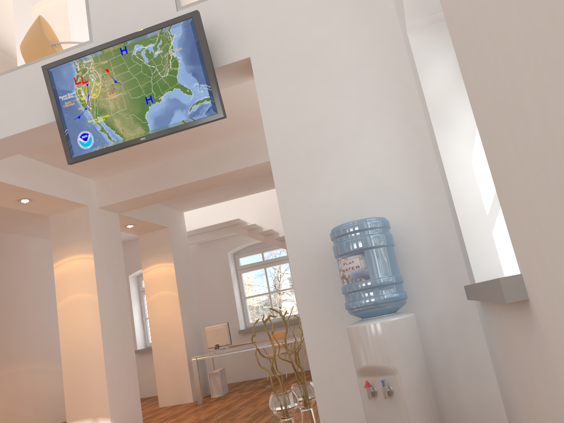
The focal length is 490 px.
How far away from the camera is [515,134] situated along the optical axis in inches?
47.2

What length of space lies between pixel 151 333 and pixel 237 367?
225cm

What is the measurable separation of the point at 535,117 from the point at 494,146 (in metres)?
0.46

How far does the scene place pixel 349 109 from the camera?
347 centimetres

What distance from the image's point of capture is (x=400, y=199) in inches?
129

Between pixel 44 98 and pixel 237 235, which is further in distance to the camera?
pixel 237 235

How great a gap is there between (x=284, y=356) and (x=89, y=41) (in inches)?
284

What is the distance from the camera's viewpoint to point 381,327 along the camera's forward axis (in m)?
2.72

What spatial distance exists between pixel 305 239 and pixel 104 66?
2092mm

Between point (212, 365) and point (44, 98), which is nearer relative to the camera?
point (44, 98)

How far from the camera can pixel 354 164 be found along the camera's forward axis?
11.1ft

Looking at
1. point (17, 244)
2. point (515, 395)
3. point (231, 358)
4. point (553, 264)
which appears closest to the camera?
point (553, 264)

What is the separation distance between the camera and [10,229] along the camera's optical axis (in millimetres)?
8433

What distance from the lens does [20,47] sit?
443 centimetres

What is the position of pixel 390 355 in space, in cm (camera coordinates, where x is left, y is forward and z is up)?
(-60, 269, -79)

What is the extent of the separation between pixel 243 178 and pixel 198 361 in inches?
147

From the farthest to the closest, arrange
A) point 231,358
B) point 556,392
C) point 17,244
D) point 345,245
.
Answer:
1. point 231,358
2. point 17,244
3. point 345,245
4. point 556,392

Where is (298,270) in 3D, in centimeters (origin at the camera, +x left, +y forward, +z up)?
(-11, 338, -41)

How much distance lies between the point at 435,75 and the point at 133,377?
562cm

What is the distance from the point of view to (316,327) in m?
3.28

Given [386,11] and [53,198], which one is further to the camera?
[53,198]

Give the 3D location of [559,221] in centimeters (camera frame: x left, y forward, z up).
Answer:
(-59, 103, -2)

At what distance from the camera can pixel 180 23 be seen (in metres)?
3.67
